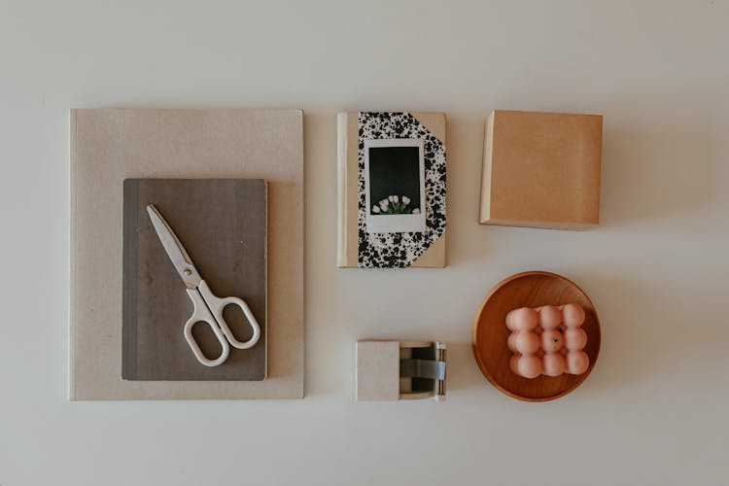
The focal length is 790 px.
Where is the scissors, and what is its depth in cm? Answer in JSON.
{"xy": [201, 297], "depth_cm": 71.2}
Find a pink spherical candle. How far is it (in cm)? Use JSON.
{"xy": [547, 340], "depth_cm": 68.8}
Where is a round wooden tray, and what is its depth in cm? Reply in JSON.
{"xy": [499, 333], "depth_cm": 73.2}
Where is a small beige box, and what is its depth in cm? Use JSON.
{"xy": [541, 170], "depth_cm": 70.6}
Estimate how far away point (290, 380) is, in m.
0.735
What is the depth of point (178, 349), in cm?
71.7
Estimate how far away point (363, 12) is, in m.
0.741
